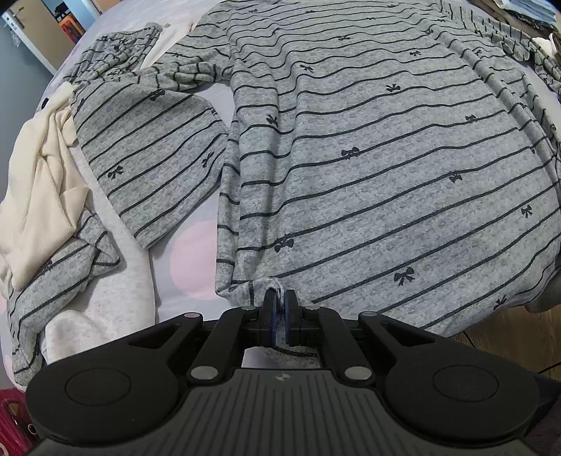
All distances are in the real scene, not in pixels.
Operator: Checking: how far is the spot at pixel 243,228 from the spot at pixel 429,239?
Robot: Best guess: 0.140 m.
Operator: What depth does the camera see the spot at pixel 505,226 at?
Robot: Around 0.162 m.
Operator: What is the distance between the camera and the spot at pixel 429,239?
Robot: It's about 0.172 m away.
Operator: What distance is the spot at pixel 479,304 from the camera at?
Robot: Around 0.150 m.
